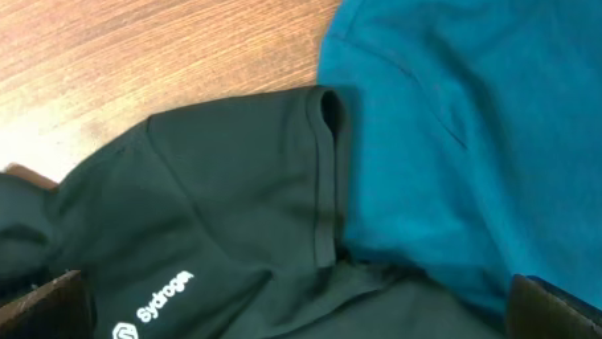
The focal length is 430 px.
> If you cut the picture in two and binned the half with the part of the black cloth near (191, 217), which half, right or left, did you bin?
left
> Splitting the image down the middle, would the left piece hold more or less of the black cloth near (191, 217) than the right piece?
more
